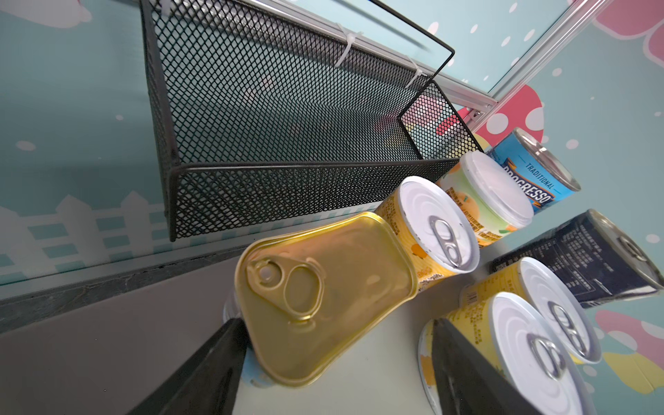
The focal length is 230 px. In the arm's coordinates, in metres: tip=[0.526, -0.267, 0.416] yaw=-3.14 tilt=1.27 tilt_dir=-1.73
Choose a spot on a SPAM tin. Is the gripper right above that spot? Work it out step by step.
SPAM tin: pixel (323, 287)
Where the gripper would land: (330, 336)
Gap right in the image ≈ -0.004 m
Gap up in the image ≈ 0.018 m
Image right, in the arm's axes = (cos(yaw), sin(yaw)) = (cos(-3.14), sin(-3.14)) = (-1.000, -0.002)
Image up, in the arm's axes = (-sin(yaw), cos(yaw)) = (0.002, -1.000)
Move = gap right · image right + gap up · image up = -0.004 · (-1.000, -0.002) + 0.018 · (0.002, -1.000) = (0.004, -0.018) m
Goal = tip + move = (0.526, -0.267) + (0.004, -0.018) = (0.530, -0.285) m
Distance to move = √(0.004² + (-0.018)²) = 0.018 m
Lined up (within 0.02 m)? 0.018 < 0.02, so yes
